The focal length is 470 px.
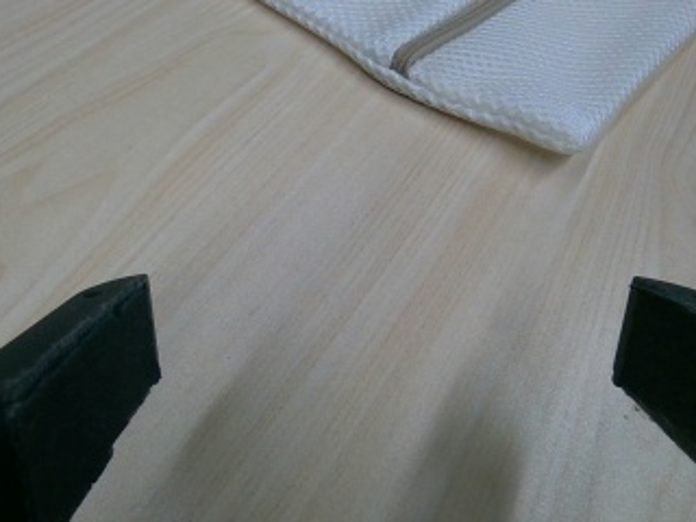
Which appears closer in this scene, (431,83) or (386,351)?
(386,351)

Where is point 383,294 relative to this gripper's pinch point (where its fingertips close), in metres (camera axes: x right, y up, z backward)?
(0.002, -0.002, -0.021)

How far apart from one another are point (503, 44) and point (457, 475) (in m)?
0.168

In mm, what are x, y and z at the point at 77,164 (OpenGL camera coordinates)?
(-87, 31, -151)

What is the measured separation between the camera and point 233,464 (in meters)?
0.110

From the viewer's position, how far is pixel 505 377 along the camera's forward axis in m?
0.125

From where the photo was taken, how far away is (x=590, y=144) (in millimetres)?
170

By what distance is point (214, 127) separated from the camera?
163 mm

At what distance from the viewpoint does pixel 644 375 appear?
8.4cm

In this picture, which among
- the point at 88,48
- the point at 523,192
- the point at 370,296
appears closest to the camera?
the point at 370,296

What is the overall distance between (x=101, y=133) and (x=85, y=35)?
0.181 ft

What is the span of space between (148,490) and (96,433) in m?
0.046

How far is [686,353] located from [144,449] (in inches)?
4.39

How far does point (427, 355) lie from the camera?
0.415 ft

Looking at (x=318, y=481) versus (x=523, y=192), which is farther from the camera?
(x=523, y=192)

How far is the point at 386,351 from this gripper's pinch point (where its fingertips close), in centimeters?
2.1

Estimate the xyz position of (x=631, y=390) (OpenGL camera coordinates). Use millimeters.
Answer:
(53, -24, -88)

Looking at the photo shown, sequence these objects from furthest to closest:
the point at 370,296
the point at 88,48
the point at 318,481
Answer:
1. the point at 88,48
2. the point at 370,296
3. the point at 318,481

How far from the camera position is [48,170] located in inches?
5.85

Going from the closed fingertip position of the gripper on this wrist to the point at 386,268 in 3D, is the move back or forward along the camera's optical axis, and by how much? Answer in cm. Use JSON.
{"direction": "forward", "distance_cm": 2.5}

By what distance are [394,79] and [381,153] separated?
3.7 centimetres

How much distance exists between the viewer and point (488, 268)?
141mm

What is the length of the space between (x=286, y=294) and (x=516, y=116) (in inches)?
4.05

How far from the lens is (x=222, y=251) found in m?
0.138

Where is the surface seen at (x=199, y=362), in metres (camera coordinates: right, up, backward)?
(-0.038, -0.026, -0.121)

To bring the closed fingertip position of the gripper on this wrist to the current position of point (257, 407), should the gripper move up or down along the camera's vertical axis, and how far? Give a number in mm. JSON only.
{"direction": "down", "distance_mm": 29}

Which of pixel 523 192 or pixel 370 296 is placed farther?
pixel 523 192
